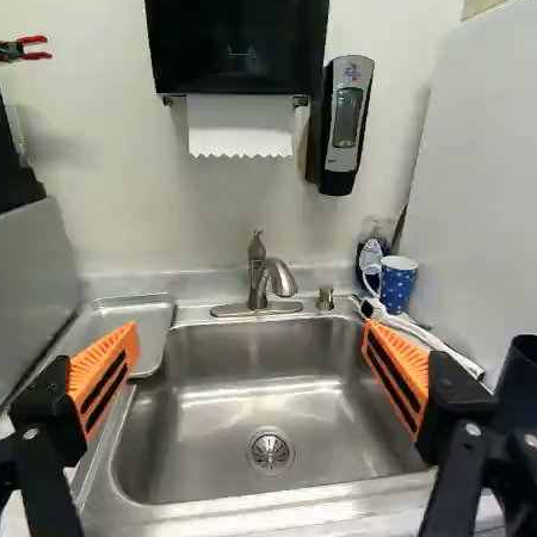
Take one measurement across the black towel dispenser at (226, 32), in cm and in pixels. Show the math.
Physical span ≈ 28.8 cm
Opposite edges: (148, 32), (326, 32)
Span in the image = 326 − 148 = 178 px
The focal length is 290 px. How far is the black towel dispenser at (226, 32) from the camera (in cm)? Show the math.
Depth = focal length × physical span ÷ span in the image = 290 × 28.8 ÷ 178 = 46.9 cm
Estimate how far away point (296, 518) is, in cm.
35.6
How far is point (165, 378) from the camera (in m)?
0.68
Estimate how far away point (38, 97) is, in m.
0.63
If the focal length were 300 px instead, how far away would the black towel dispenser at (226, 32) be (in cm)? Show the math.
Depth = focal length × physical span ÷ span in the image = 300 × 28.8 ÷ 178 = 48.5 cm
